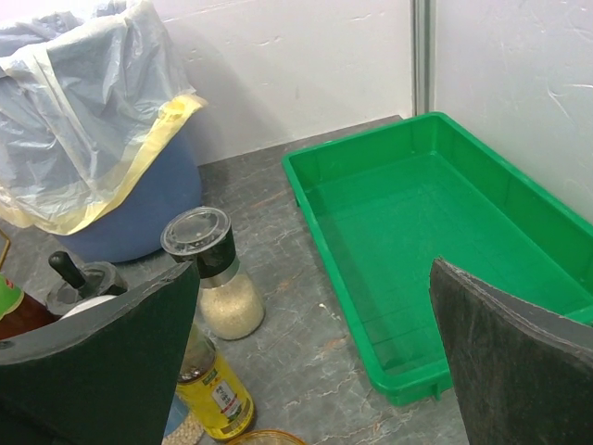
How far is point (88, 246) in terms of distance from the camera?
49.6cm

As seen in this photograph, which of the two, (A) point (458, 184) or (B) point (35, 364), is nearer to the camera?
(B) point (35, 364)

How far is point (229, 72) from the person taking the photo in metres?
0.642

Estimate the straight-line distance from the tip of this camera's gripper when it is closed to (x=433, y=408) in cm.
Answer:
24.6

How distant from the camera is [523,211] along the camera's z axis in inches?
17.06

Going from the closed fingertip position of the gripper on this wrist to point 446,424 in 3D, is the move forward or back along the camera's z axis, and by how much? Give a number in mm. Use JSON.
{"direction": "forward", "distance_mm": 163}

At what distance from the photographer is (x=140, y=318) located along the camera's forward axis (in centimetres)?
10.3

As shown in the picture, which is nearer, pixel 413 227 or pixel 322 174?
pixel 413 227

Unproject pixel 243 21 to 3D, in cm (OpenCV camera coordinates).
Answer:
(-7.9, -30.1, 60.2)

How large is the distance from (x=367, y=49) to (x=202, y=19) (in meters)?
0.263

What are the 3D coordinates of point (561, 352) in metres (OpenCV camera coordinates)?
(0.047, 0.023, 0.068)

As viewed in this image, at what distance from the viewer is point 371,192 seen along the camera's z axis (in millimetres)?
559

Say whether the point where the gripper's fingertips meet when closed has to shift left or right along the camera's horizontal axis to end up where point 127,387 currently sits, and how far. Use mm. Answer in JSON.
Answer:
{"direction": "left", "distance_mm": 46}

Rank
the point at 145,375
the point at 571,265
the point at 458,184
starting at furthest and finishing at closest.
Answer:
the point at 458,184 → the point at 571,265 → the point at 145,375

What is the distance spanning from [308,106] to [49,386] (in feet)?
2.205

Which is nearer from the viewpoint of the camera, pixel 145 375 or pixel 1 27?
pixel 145 375

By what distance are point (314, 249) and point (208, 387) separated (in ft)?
0.794

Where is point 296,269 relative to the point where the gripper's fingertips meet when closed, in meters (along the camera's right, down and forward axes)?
(-0.006, 0.038, 0.329)

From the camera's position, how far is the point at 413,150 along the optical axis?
1.960ft

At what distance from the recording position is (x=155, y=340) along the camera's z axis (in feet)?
0.370

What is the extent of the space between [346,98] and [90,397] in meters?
0.682

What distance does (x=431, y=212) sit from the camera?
502mm

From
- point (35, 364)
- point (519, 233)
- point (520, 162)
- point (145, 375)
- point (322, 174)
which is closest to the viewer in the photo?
point (35, 364)

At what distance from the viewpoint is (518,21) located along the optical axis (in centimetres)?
42.3

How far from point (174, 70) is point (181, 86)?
0.056ft

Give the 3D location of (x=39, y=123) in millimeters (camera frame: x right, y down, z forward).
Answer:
(-235, -91, 376)

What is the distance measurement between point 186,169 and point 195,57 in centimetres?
20.0
